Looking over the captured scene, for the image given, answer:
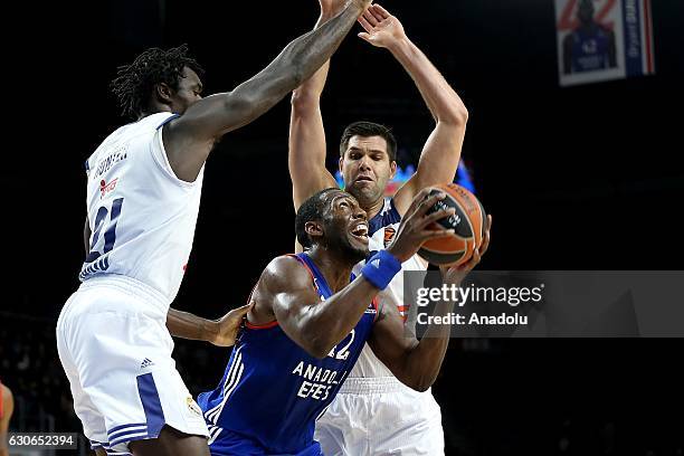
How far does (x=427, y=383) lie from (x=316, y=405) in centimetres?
48

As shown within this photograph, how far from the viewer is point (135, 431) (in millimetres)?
3268

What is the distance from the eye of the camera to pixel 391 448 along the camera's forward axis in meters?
4.57

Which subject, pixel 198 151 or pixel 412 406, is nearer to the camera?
pixel 198 151

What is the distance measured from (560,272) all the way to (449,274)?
46.2ft

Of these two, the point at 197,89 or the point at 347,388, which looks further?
the point at 347,388

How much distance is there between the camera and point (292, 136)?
5137 mm

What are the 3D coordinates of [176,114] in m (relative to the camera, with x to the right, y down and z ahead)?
(-0.65, -0.45, 3.75)

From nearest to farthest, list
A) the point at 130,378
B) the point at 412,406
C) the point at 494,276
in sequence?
the point at 130,378
the point at 412,406
the point at 494,276

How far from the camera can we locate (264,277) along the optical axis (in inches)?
153

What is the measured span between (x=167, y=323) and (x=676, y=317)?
10987 millimetres

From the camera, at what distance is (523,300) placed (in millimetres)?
15477

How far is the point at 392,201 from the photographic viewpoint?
16.7 feet

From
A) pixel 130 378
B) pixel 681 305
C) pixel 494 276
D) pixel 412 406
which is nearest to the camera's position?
pixel 130 378

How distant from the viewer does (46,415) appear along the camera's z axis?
35.8 feet

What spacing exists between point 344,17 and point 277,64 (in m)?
0.39

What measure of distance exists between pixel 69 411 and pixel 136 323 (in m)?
8.33

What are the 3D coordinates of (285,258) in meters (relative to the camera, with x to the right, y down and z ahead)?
(-0.23, 0.13, 3.91)

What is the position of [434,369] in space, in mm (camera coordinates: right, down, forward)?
(383, 587, 3957)

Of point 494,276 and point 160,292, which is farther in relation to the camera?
point 494,276

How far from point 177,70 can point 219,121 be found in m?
0.48

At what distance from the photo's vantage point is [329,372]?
393cm

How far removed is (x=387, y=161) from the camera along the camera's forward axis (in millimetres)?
5090
